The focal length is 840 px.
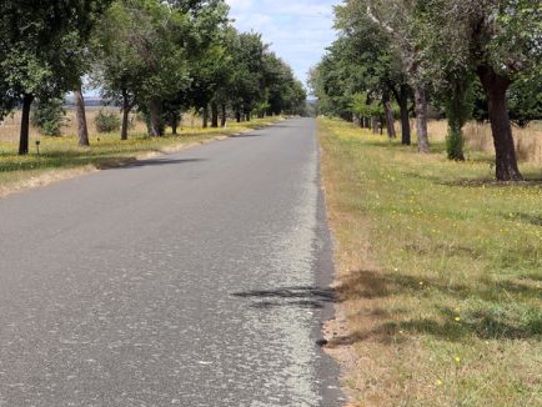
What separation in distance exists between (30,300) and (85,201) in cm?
883

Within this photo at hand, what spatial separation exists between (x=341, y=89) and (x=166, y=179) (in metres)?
34.5

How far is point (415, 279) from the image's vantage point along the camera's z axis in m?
9.15

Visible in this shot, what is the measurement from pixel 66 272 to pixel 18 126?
185 ft

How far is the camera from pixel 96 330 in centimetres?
676

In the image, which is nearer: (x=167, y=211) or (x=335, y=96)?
(x=167, y=211)

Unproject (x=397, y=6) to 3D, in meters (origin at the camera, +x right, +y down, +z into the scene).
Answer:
(4.78, -7.44, 31.68)

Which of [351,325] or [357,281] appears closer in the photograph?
[351,325]

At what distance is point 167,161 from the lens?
3057cm

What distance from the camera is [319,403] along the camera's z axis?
530 centimetres

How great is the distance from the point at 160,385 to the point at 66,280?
140 inches

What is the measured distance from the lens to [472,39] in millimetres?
20805

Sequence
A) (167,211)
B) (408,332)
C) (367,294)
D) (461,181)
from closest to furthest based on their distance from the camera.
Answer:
(408,332) → (367,294) → (167,211) → (461,181)

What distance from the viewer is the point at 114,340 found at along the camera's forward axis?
6.49 m

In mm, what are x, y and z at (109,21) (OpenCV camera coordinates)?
(-8865, -9959, 45143)

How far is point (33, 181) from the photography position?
20.7m

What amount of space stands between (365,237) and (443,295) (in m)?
3.60

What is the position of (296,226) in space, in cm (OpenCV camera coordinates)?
(40, 36, 1347)

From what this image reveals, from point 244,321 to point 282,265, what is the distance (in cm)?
283

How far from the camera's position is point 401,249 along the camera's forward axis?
11.0 m

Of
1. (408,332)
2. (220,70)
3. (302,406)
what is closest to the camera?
(302,406)

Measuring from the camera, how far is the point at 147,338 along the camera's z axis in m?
6.55

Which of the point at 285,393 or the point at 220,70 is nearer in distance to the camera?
the point at 285,393
